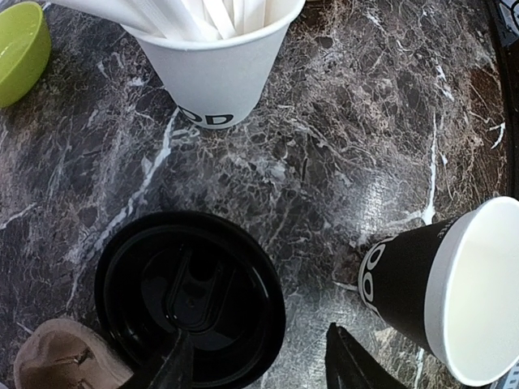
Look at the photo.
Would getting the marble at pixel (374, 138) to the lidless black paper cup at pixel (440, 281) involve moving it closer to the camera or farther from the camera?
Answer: Closer
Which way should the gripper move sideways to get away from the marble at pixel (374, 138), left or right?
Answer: Left
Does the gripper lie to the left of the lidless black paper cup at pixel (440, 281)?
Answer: Yes
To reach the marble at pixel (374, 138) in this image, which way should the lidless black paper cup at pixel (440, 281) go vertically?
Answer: Up
